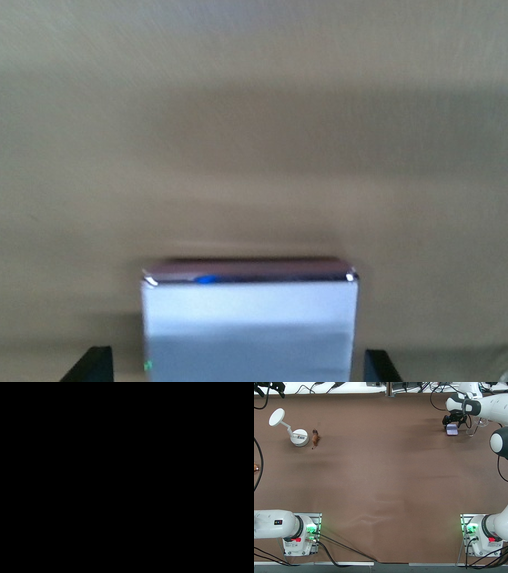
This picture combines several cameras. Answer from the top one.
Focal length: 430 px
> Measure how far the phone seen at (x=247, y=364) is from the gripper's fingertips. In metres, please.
0.006
